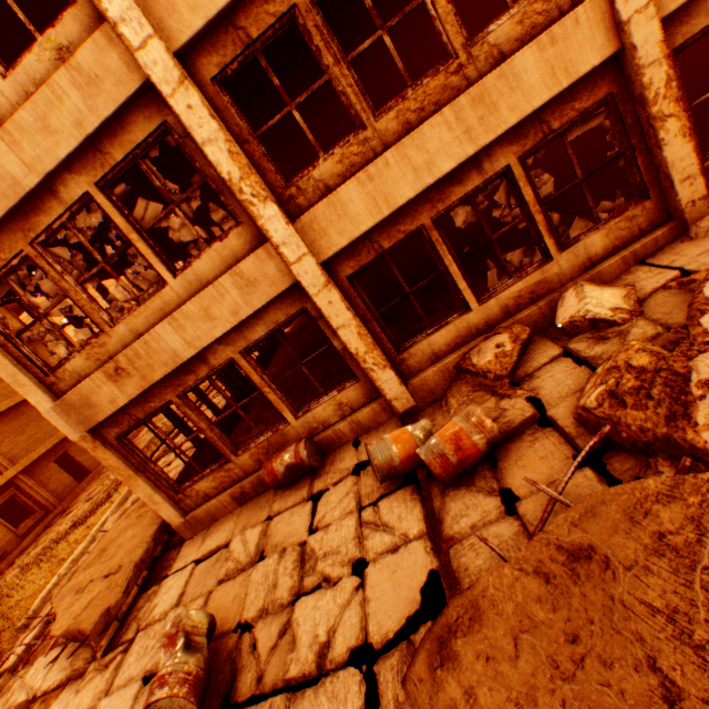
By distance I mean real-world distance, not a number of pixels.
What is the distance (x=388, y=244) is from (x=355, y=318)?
120cm

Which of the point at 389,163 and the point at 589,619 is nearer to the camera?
the point at 589,619

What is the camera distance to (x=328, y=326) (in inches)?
224

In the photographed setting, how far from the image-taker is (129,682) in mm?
4676

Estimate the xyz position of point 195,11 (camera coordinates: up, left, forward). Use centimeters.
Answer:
(402, 187, 416)

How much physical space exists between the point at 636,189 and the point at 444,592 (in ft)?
19.3

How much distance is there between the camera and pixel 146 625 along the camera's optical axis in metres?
5.43

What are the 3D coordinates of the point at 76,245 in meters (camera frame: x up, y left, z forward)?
(2.45, 6.24, 7.97)

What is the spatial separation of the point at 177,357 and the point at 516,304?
5467 mm

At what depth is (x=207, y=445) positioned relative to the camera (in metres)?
8.55

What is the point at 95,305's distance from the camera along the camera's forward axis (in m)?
5.55

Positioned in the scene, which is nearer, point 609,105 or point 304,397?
point 609,105

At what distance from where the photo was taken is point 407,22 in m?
8.97

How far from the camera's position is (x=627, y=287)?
186 inches

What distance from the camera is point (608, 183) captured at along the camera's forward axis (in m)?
7.95

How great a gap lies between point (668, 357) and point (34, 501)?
87.8ft

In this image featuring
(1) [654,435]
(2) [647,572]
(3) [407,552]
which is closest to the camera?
(2) [647,572]

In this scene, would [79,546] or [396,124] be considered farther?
[79,546]

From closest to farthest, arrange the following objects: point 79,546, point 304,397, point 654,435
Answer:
point 654,435
point 304,397
point 79,546

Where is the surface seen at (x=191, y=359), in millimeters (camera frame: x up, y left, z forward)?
(-82, 2690, 5836)

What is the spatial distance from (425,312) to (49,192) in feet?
22.5

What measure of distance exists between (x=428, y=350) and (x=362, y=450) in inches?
76.9

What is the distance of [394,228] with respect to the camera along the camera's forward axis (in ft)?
17.0
